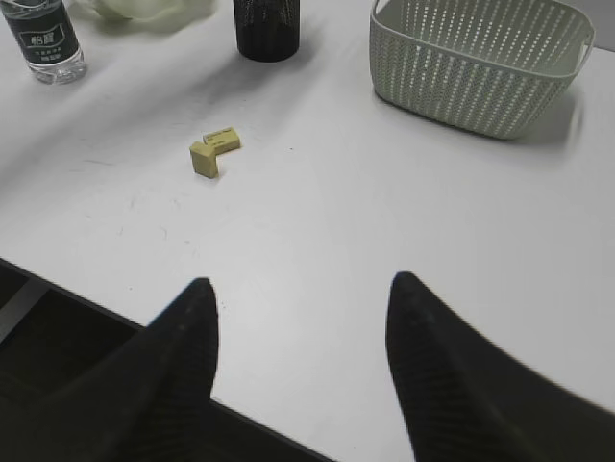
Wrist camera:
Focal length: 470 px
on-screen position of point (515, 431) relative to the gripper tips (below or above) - Below.
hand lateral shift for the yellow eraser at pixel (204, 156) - Left 9 cm.
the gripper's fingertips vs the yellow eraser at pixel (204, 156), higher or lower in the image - Lower.
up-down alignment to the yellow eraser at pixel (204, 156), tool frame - Down 6 cm.
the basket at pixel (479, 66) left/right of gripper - Right.
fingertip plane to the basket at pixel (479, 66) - 34 cm.
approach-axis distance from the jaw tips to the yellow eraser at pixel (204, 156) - 31 cm.
